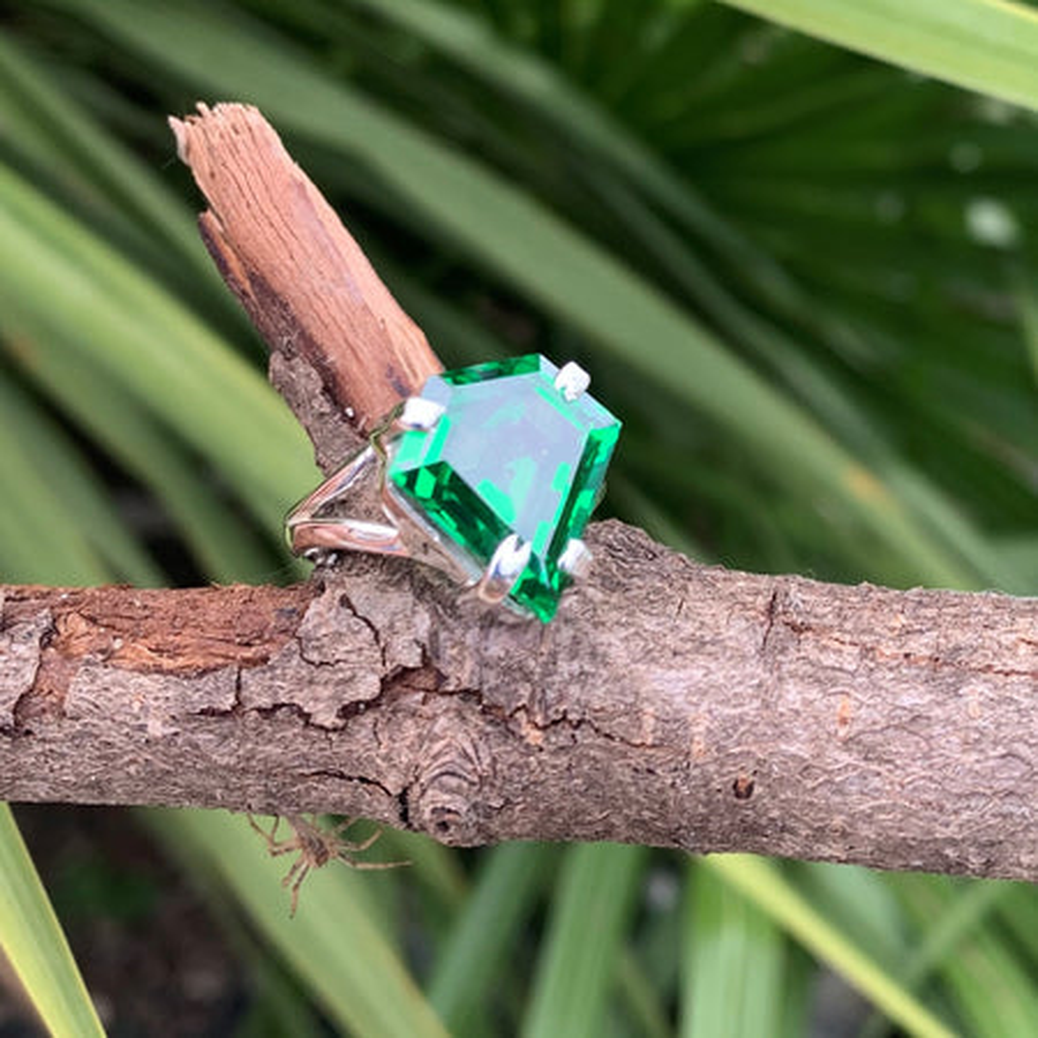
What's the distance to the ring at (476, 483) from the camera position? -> 136 mm
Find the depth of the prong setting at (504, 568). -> 130 mm
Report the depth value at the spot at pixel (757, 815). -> 133 mm
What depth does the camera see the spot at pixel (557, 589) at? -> 134 mm
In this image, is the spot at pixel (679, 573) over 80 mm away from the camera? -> Yep
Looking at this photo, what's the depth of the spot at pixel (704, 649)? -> 134 mm
